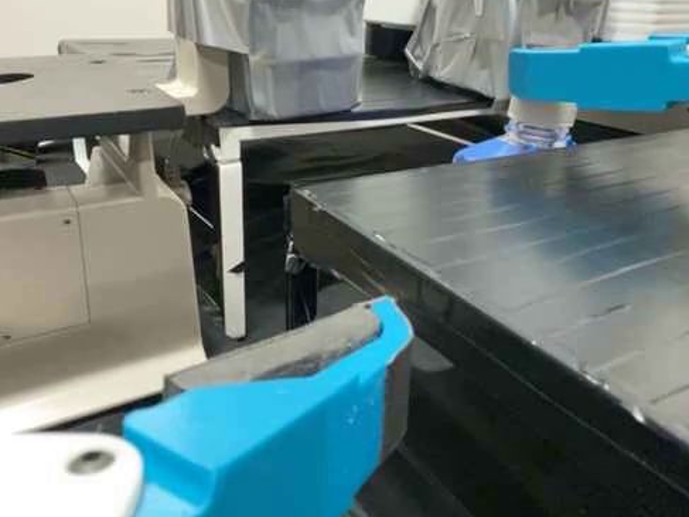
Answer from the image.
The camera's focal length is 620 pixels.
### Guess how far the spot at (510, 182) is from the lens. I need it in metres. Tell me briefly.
About 0.301 m.

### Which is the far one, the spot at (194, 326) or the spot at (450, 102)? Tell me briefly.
I think the spot at (450, 102).

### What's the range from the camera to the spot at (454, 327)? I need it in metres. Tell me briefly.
The camera is 0.198 m from the spot at (454, 327).

